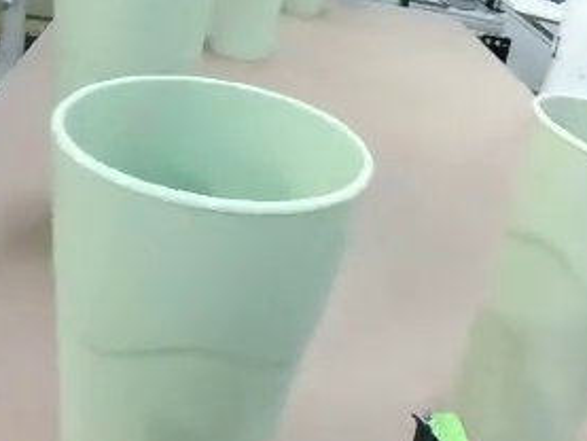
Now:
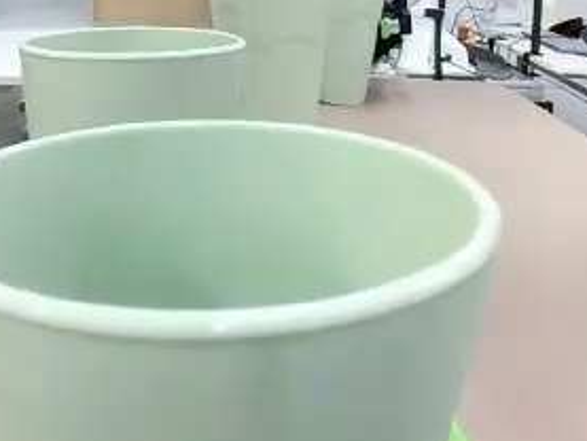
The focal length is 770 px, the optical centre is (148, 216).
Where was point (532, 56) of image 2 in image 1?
out of view
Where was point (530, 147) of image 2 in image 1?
[465, 80]
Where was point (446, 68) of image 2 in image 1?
out of view
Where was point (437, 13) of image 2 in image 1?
out of view
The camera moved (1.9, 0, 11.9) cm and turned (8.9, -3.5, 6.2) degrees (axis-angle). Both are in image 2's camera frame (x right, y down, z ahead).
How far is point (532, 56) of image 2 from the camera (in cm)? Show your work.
Match in image 1: out of view, so can't triangulate
Depth ≈ 211.9 cm
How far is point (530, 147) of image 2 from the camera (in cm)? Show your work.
Match in image 1: (465, 80)
Lens distortion: too large to triangulate
Depth ≈ 75.9 cm
